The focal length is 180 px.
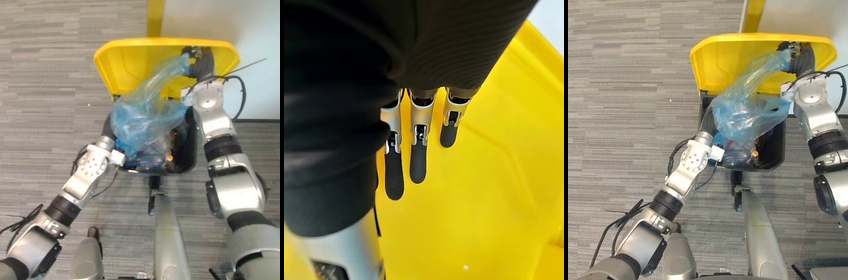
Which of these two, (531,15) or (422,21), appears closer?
(422,21)

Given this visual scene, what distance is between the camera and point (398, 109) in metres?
0.118

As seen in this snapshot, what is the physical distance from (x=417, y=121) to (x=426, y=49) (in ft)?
0.227

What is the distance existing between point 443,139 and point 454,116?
2.6 centimetres

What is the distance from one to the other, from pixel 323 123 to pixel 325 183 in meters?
0.021

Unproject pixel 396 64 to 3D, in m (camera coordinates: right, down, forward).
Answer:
(-0.010, -0.027, 0.063)

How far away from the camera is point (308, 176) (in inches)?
2.09

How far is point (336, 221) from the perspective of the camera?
0.062m

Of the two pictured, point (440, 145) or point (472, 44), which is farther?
point (440, 145)

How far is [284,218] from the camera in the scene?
0.058 metres

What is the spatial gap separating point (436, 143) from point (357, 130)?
4.35 inches

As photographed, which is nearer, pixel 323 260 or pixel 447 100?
pixel 323 260

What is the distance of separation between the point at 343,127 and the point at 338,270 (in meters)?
0.059

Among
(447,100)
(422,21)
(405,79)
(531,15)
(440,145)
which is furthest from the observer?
(531,15)

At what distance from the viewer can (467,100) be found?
12.1cm

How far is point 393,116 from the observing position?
11.7 centimetres

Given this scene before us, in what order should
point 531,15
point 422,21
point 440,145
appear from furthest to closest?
point 531,15, point 440,145, point 422,21

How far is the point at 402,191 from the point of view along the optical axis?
14.7 centimetres

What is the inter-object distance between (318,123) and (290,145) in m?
0.011

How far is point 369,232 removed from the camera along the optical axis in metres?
0.075

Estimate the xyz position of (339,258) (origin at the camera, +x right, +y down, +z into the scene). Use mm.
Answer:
(-33, 47, 66)

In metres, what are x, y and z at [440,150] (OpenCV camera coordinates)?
(0.015, 0.010, 0.165)

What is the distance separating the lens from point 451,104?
0.127 metres
